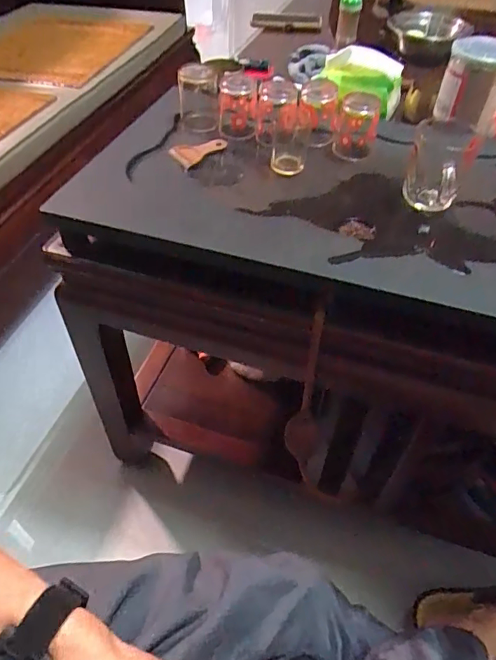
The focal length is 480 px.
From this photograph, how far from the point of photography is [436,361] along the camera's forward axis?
500mm

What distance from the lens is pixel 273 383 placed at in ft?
2.910

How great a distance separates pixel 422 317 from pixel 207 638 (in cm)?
34.4

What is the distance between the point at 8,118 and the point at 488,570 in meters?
1.178

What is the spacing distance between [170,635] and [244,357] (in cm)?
29.9

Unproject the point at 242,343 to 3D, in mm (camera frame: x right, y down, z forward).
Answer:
(-6, 16, 571)

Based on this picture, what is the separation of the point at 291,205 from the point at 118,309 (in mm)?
245

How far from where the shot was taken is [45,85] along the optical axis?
1052 millimetres

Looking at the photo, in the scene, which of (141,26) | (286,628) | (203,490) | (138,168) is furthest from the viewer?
(141,26)

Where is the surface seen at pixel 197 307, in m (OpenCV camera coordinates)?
(-0.057, -0.025, 0.543)

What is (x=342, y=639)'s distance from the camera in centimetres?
48.9

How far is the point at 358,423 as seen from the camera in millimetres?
609

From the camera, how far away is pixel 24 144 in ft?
3.157

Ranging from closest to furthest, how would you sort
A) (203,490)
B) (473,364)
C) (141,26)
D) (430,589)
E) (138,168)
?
(473,364), (138,168), (430,589), (203,490), (141,26)

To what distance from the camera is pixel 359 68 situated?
781 mm

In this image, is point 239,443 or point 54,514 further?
point 54,514

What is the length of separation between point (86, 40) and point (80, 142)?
0.750ft

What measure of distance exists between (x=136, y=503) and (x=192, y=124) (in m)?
0.700

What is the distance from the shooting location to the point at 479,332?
0.457m

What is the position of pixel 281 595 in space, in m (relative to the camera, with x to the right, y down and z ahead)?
(0.031, 0.251, 0.449)

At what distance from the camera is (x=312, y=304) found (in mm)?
494

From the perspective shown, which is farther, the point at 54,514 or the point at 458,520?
the point at 54,514

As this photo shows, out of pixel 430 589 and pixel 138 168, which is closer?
pixel 138 168
